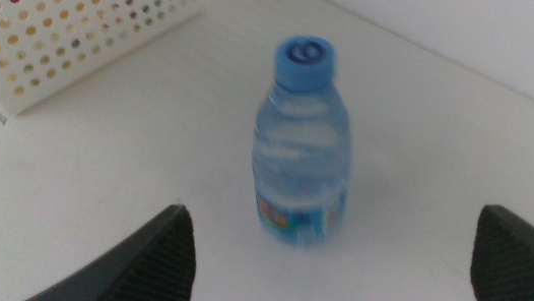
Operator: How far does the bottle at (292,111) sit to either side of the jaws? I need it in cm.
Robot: left: 1.6 cm
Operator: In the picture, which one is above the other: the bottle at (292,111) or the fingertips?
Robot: the bottle at (292,111)
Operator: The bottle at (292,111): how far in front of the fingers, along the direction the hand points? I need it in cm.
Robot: 13.1 cm
